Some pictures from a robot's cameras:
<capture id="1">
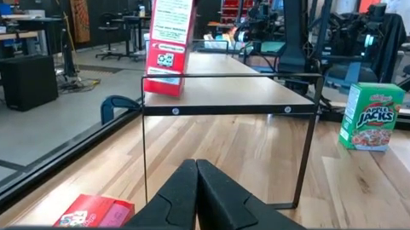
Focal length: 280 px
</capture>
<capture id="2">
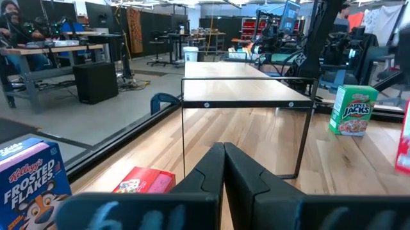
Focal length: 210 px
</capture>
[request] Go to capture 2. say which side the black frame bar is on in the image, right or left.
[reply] Right
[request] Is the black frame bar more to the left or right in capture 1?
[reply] Right
